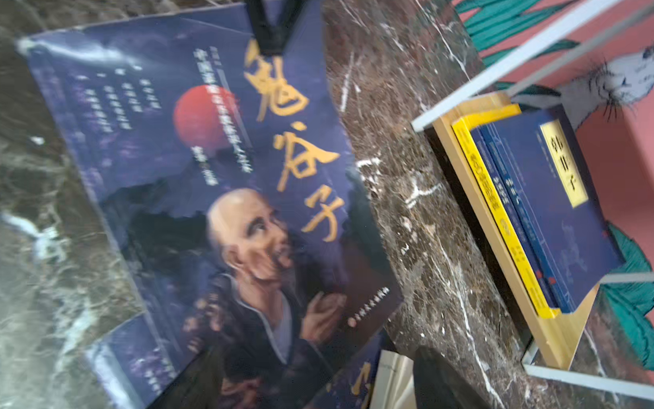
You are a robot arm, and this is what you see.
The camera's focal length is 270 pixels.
Query: The yellow title label at column 564, row 164 from the spot at column 623, row 227, distance? Answer in a sentence.
Result: The direct distance between the yellow title label at column 564, row 164 and the spot at column 623, row 227 works out to 270 mm.
Query: The yellow-spined book at column 491, row 206 from the spot at column 573, row 83, distance? Answer in a sentence.
Result: The direct distance between the yellow-spined book at column 491, row 206 and the spot at column 573, row 83 works out to 323 mm.
Query: The spot at column 557, row 350 from the spot at column 393, row 30, distance? Answer in a sentence.
Result: The direct distance between the spot at column 557, row 350 and the spot at column 393, row 30 works out to 398 mm.
